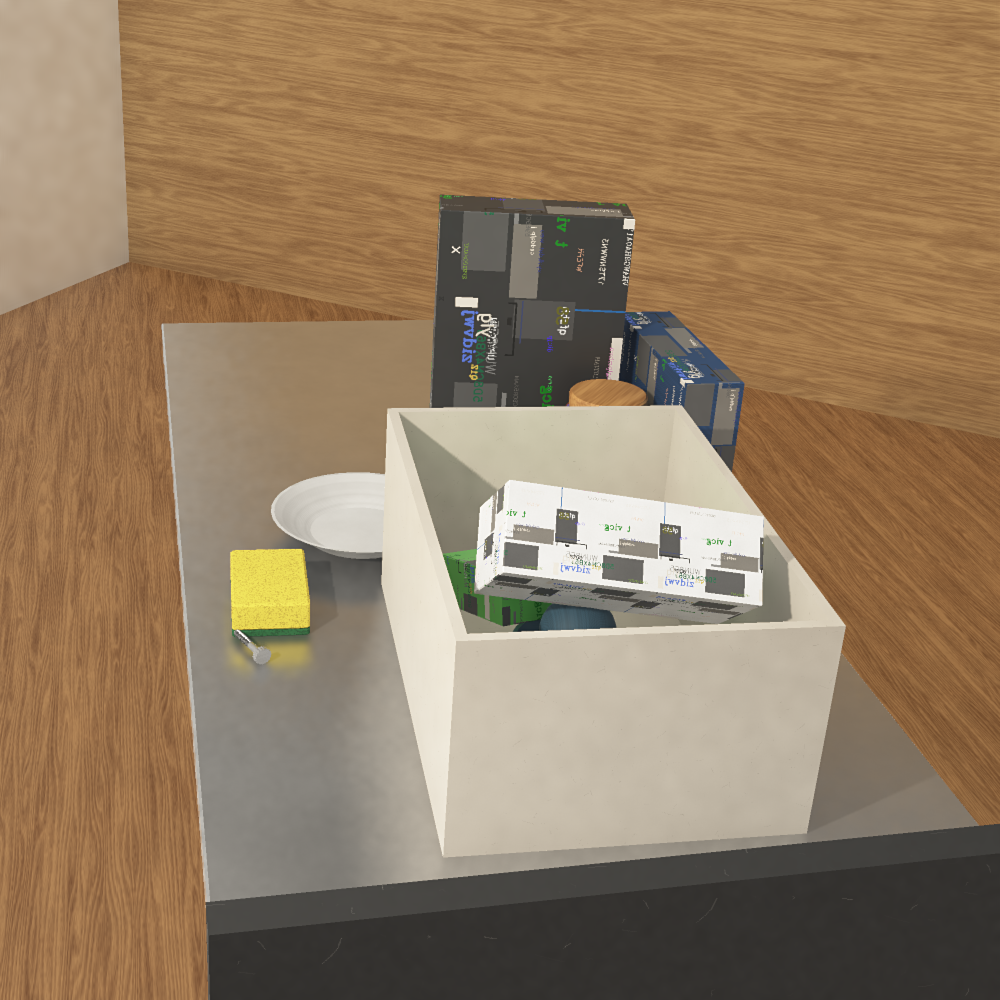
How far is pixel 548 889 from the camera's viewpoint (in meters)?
0.646

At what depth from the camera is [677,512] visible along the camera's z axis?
3.402ft

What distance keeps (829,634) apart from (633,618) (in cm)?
34.1

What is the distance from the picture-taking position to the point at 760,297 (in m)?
3.934

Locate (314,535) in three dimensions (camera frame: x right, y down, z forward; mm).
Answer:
(-174, 33, 1423)

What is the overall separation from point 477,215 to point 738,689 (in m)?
0.614

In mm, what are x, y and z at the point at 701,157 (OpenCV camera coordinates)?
(513, -873, 3855)

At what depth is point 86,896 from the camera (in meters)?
2.095

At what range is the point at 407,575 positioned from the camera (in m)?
1.174

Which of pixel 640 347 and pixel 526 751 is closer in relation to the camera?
pixel 526 751

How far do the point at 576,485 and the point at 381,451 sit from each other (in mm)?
342

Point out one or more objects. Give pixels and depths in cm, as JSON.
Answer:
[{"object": "box", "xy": [619, 553], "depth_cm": 101.8}, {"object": "bolt", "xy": [257, 651], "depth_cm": 121.7}]

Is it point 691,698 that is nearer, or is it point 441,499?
point 691,698

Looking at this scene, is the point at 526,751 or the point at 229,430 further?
the point at 229,430

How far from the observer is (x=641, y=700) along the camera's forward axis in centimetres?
99.3

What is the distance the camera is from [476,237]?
56.93 inches

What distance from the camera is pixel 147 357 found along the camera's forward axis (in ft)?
12.985

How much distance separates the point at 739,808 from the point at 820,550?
2212 mm
